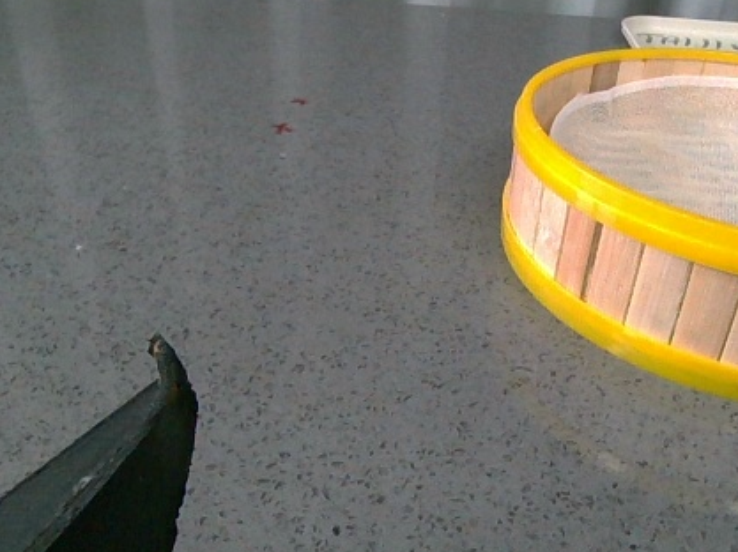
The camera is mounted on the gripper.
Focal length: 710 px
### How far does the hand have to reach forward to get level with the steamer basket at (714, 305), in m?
0.123 meters.

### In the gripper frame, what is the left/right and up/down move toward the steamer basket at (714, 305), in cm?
Right by 9.3 centimeters and down by 7.0 centimeters.

